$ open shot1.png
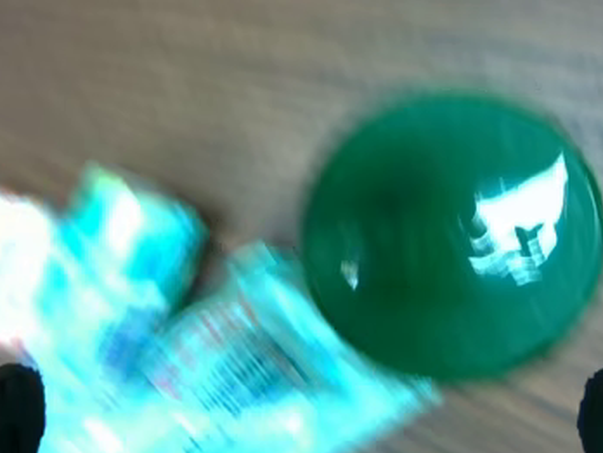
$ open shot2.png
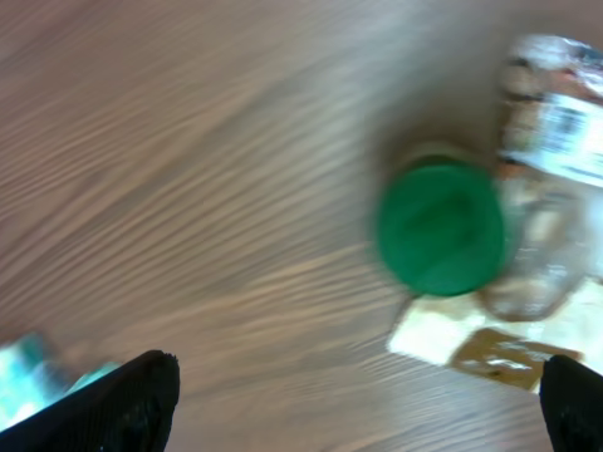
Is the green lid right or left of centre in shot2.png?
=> right
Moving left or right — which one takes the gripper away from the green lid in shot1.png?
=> left
